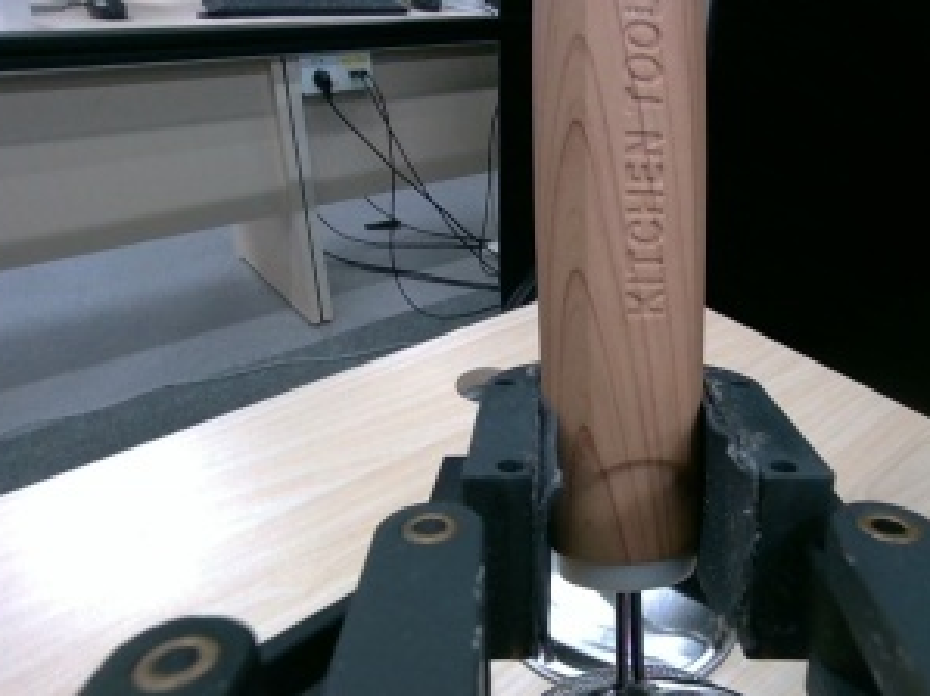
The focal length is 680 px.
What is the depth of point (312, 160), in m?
1.570
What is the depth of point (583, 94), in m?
0.088
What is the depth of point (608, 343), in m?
0.091
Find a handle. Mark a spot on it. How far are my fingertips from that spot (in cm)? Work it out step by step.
Where the fingertips would meet: pixel (620, 418), depth ≈ 11.4 cm
Handle: pixel (620, 281), depth ≈ 9.1 cm
Forward = object depth - fingertip depth = 9.1 - 11.4 = -2.3 cm
Right of the fingertips ≈ -0.2 cm
Down from the fingertips ≈ -2.0 cm
Straight-line distance = √(forward² + right² + down²) = √((-2.3)² + (-0.2)² + (-2.0)²) = 3.1 cm
